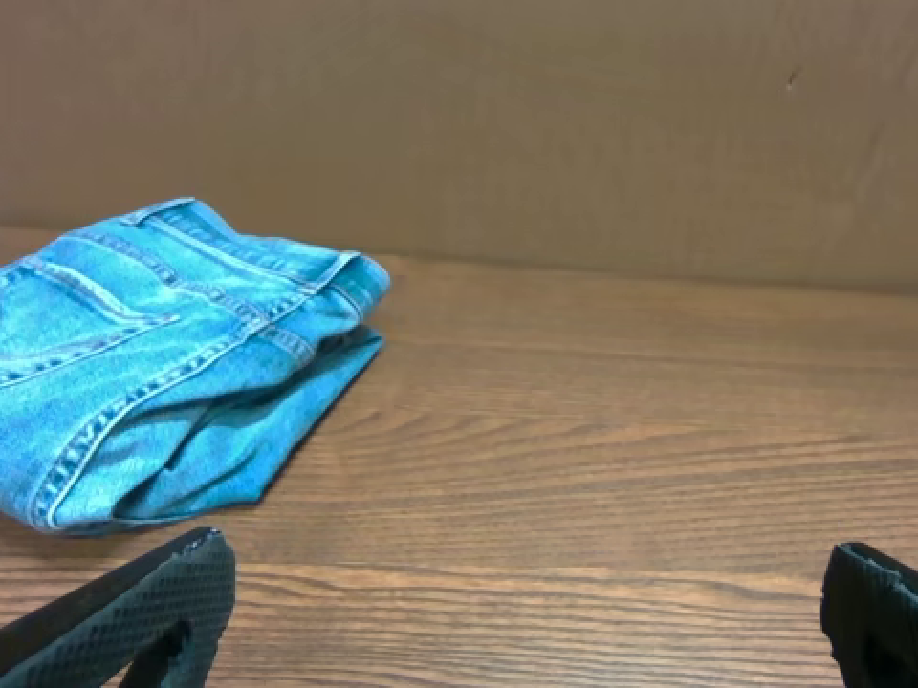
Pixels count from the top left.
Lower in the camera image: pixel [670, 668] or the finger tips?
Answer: pixel [670, 668]
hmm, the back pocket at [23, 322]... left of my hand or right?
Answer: left
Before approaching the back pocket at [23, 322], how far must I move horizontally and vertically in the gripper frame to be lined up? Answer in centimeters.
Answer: 28.9 left, then 6.9 down
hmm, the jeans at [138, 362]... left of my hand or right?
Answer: left
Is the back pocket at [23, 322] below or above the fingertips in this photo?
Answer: above
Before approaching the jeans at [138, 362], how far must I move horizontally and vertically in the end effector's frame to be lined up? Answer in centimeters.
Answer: 19.8 left, then 7.1 down
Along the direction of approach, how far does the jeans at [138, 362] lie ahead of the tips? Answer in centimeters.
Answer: 20.3
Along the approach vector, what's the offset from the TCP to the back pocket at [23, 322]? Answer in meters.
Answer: 0.248
